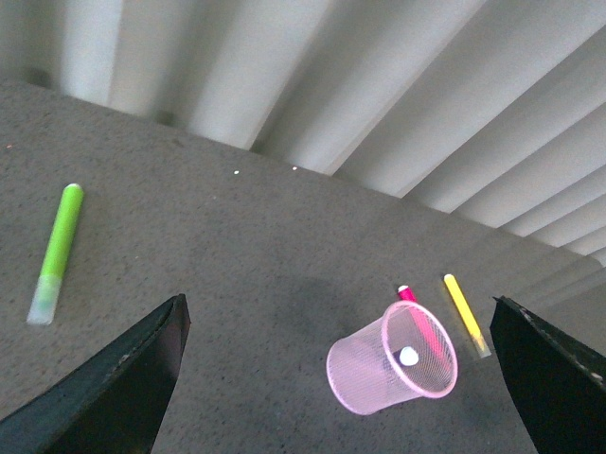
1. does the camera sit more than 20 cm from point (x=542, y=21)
yes
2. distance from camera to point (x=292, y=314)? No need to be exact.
41 cm
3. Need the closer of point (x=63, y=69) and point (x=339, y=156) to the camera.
point (x=63, y=69)
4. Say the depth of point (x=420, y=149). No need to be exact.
60 cm
